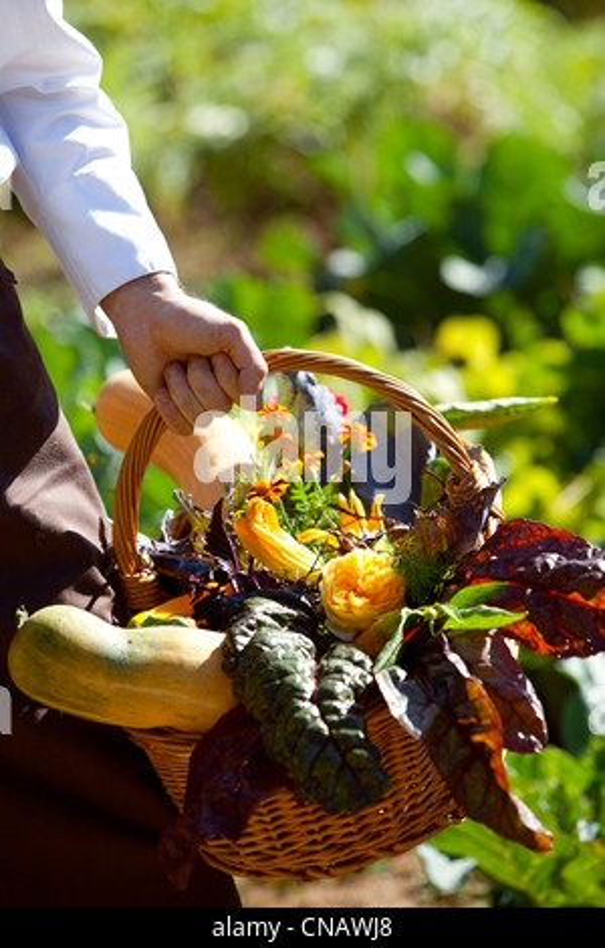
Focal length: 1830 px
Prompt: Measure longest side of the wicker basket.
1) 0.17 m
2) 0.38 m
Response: 2

